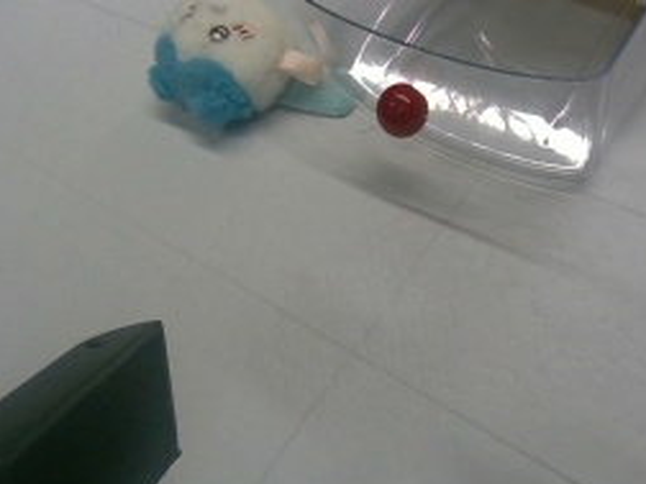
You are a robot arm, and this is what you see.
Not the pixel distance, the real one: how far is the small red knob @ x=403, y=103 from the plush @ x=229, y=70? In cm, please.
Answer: 7.9 centimeters
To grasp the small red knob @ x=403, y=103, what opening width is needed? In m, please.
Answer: 0.016 meters
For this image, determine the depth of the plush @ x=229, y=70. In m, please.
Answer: Maybe 0.214 meters.
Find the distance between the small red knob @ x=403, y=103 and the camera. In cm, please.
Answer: Roughly 18.1 centimeters.
